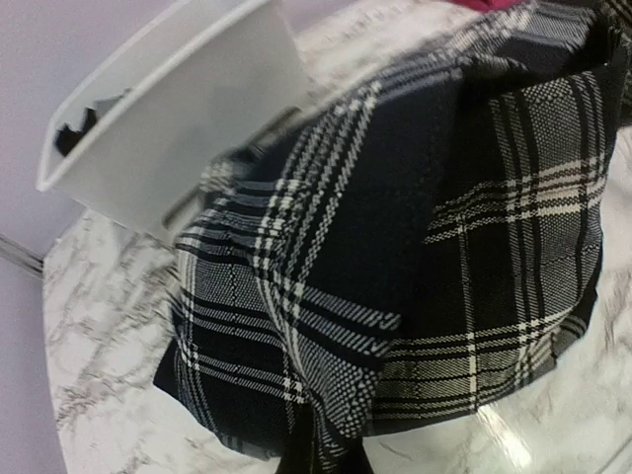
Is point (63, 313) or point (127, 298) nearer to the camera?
point (127, 298)

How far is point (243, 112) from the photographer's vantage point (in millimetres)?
354

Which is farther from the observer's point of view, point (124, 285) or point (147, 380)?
point (124, 285)

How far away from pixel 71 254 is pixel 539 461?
2.269ft

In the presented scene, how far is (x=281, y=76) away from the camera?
35.2 centimetres

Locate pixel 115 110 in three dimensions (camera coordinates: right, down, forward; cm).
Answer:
(-19.1, -12.3, 25.0)

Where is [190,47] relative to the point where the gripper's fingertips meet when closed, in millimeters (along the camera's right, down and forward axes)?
(-123, -234, 162)

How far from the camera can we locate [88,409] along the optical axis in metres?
0.318

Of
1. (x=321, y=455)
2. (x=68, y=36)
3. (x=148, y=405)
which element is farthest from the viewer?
(x=68, y=36)

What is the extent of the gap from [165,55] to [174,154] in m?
0.256

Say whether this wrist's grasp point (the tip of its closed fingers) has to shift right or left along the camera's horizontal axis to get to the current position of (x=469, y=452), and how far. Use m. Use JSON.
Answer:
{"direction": "right", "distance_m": 0.104}

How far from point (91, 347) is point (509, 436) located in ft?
1.572

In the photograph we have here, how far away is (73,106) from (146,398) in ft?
1.467

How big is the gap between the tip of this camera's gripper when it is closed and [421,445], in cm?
16.2

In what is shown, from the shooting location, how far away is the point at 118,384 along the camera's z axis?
318mm

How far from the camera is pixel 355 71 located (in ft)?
1.376

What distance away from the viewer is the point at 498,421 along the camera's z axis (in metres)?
0.193

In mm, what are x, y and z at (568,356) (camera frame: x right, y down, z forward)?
(183, 84, 192)

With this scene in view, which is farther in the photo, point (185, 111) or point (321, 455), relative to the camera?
point (185, 111)

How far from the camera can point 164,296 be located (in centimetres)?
35.1

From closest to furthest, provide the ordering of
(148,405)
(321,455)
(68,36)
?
(321,455) → (148,405) → (68,36)

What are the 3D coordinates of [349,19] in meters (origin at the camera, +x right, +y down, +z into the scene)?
(0.048, -0.404, 0.507)

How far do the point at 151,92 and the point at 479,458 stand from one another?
0.406 m

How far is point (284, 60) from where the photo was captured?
33.9 centimetres

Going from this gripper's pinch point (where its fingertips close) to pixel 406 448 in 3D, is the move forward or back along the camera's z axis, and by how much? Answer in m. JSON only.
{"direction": "forward", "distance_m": 0.114}

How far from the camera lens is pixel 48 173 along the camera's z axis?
280 millimetres

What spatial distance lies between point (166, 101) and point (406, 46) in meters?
0.338
